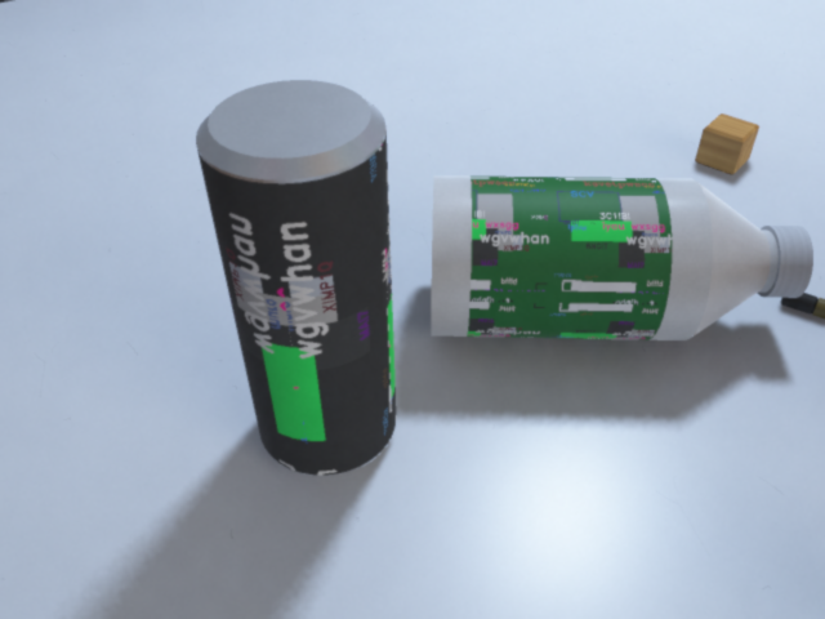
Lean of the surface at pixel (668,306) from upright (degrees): 6°
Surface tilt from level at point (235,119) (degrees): 0°
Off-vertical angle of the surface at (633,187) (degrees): 83°
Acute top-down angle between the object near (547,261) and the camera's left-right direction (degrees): 2°
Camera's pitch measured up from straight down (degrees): 48°
